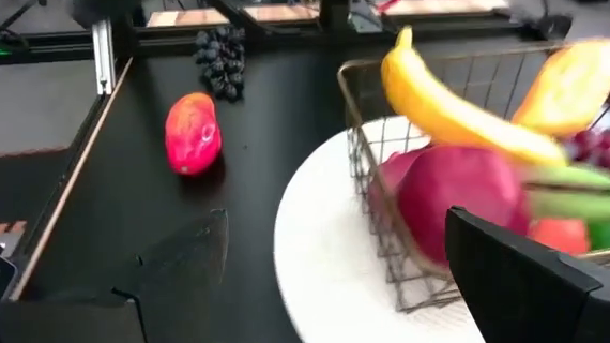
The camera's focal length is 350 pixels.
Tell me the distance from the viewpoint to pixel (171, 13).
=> approximately 0.677 meters
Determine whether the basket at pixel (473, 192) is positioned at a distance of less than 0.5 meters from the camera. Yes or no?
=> yes
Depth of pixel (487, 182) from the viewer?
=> approximately 0.188 meters
